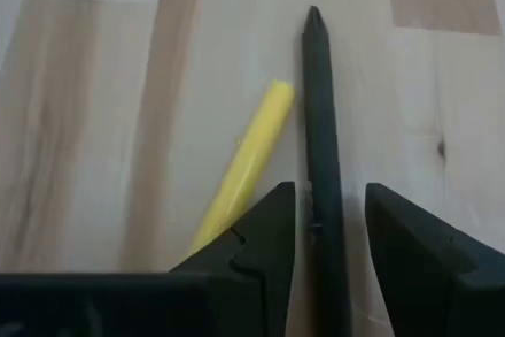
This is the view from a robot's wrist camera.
[request] What's the approach-axis offset to the black pen near (318, 120) from the fingertips? A rough figure will do. Spell it out.
[reply] two centimetres
[request] left/right distance from the fingertips to the yellow pen near (243, 163)
A rough figure will do. Spell it out.
[reply] three centimetres left
